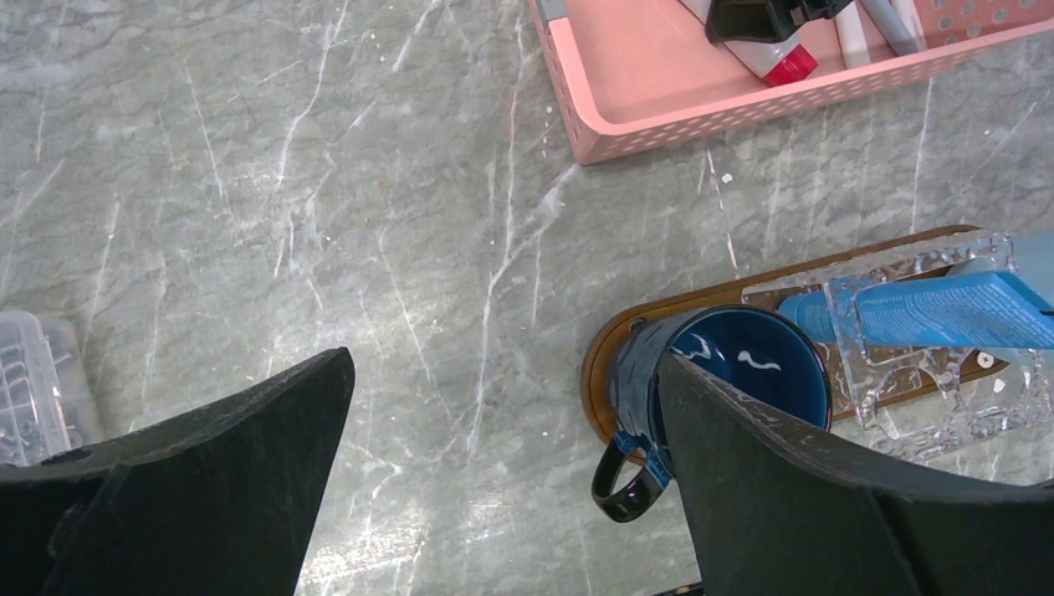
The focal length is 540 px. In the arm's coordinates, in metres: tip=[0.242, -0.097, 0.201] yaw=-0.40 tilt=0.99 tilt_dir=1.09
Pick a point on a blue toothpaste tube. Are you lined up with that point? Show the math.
Blue toothpaste tube: pixel (946, 313)
Spot straight below the gripper: (478, 358)
Offset right in the image ~ 0.181 m
Offset up in the image ~ 0.021 m
Image right, in the arm's axes = (cos(yaw), sin(yaw)) = (cos(-0.40), sin(-0.40)) = (0.921, -0.389)
Image up, in the arm's axes = (-sin(yaw), cos(yaw)) = (0.389, 0.921)
Move = offset right * image right + offset up * image up = 0.181 * (0.921, -0.389) + 0.021 * (0.389, 0.921) = (0.175, -0.051) m
Target = tip + move = (0.242, -0.097) + (0.175, -0.051) = (0.417, -0.148) m
Length of the move = sqrt(0.175**2 + (-0.051)**2) = 0.182 m
Lined up (within 0.02 m)? 0.182 >= 0.02, so no
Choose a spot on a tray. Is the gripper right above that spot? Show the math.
Tray: pixel (597, 379)
Spot straight below the gripper: (478, 358)
Offset right in the image ~ 0.069 m
Offset up in the image ~ -0.011 m
Image right, in the arm's axes = (cos(yaw), sin(yaw)) = (cos(-0.40), sin(-0.40)) = (0.921, -0.389)
Image up, in the arm's axes = (-sin(yaw), cos(yaw)) = (0.389, 0.921)
Move = offset right * image right + offset up * image up = 0.069 * (0.921, -0.389) + (-0.011) * (0.389, 0.921) = (0.059, -0.037) m
Target = tip + move = (0.242, -0.097) + (0.059, -0.037) = (0.301, -0.134) m
Length of the move = sqrt(0.059**2 + (-0.037)**2) = 0.070 m
Lined up (within 0.02 m)? 0.070 >= 0.02, so no
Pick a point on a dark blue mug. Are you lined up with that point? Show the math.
Dark blue mug: pixel (746, 373)
Spot straight below the gripper: (478, 358)
Offset right in the image ~ 0.139 m
Offset up in the image ~ -0.006 m
Image right, in the arm's axes = (cos(yaw), sin(yaw)) = (cos(-0.40), sin(-0.40)) = (0.921, -0.389)
Image up, in the arm's axes = (-sin(yaw), cos(yaw)) = (0.389, 0.921)
Move = offset right * image right + offset up * image up = 0.139 * (0.921, -0.389) + (-0.006) * (0.389, 0.921) = (0.126, -0.060) m
Target = tip + move = (0.242, -0.097) + (0.126, -0.060) = (0.368, -0.157) m
Length of the move = sqrt(0.126**2 + (-0.060)**2) = 0.140 m
Lined up (within 0.02 m)? 0.140 >= 0.02, so no
